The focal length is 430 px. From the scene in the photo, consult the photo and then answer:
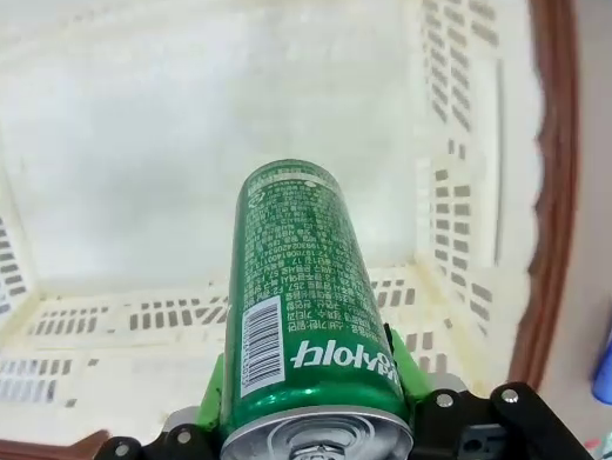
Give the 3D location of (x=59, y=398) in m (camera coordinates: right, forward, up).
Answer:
(-0.161, 0.231, -0.109)

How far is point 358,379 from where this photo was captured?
0.097 metres

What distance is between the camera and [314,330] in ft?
0.359

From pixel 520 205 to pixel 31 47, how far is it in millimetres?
370

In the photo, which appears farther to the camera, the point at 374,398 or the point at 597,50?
the point at 597,50

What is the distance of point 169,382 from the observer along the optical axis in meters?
0.246

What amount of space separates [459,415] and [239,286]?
0.264ft

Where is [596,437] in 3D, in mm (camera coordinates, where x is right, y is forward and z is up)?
(451, 490, -305)

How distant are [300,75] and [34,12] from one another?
0.636 ft

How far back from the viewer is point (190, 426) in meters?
0.098

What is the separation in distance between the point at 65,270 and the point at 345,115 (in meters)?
0.289

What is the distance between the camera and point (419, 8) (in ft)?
0.841

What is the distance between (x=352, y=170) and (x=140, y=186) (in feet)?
0.574

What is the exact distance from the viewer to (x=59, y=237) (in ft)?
1.135

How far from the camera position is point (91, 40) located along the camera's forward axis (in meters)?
0.289

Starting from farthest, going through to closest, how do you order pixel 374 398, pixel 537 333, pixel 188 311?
pixel 188 311
pixel 537 333
pixel 374 398

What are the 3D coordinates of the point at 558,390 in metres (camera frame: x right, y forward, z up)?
(0.319, 0.443, -0.193)

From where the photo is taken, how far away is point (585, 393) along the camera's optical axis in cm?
44.9

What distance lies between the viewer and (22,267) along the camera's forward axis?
13.57 inches

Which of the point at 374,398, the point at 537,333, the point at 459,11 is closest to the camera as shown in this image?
the point at 374,398

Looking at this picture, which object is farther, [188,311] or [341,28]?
[188,311]

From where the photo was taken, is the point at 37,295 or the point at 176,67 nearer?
the point at 176,67

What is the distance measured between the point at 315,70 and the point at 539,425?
0.932 feet
